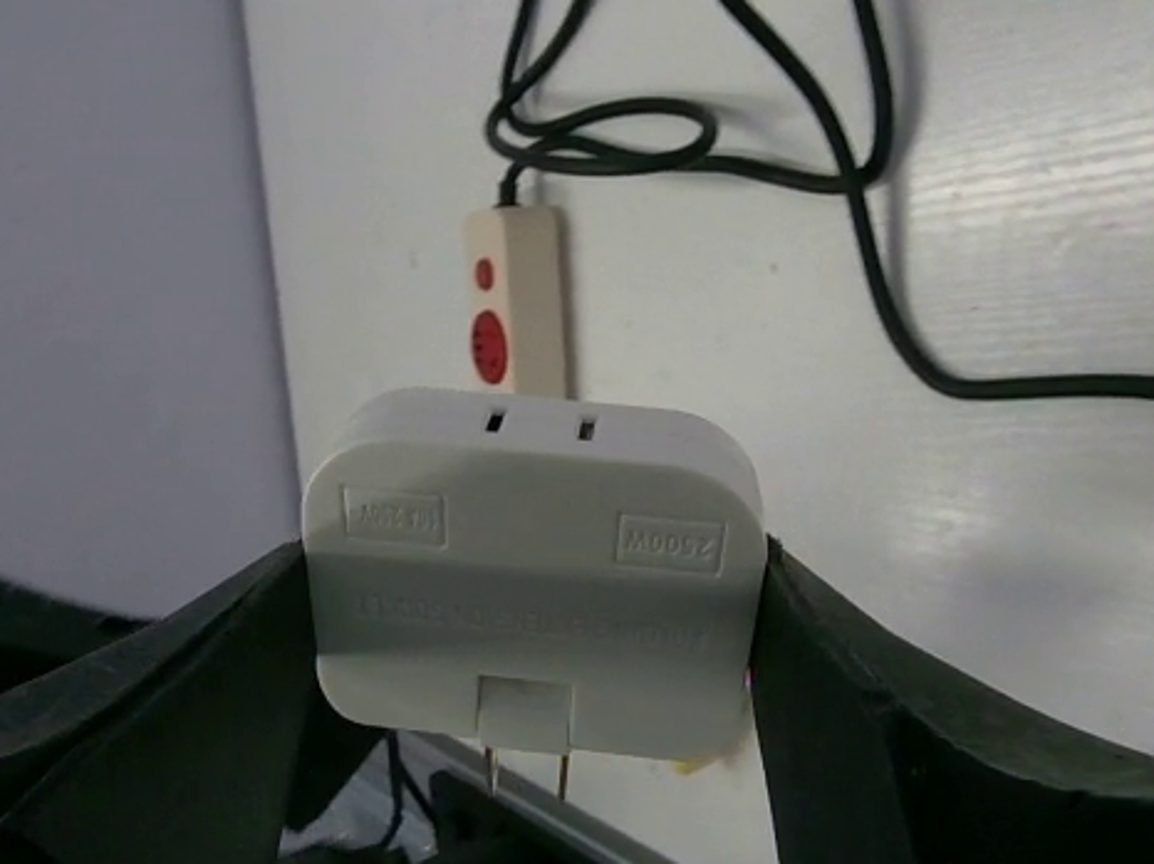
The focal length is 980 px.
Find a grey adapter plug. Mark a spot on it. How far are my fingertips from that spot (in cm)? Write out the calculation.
Where the fingertips would meet: pixel (532, 569), depth ≈ 14.9 cm
Grey adapter plug: pixel (533, 565), depth ≈ 13.4 cm
Forward = object depth - fingertip depth = 13.4 - 14.9 = -1.5 cm
Right of the fingertips ≈ 0.1 cm
Down from the fingertips ≈ -0.2 cm
Straight-line distance = sqrt(forward^2 + right^2 + down^2) = sqrt((-1.5)^2 + 0.1^2 + (-0.2)^2) = 1.5 cm
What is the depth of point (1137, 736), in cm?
28.9
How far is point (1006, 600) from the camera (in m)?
0.317
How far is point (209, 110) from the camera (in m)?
0.731
